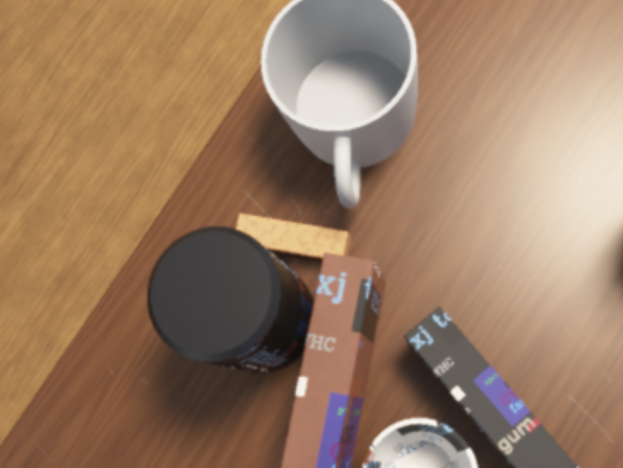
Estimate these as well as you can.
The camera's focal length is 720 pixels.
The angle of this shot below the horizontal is 72°.
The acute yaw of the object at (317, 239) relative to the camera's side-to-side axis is 12°.
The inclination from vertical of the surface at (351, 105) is 90°.
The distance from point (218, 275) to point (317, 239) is 10.8 cm.
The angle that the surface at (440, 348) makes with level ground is 0°.
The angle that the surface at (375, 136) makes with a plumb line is 2°.
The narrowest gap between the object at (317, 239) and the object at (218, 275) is 0.9 cm.
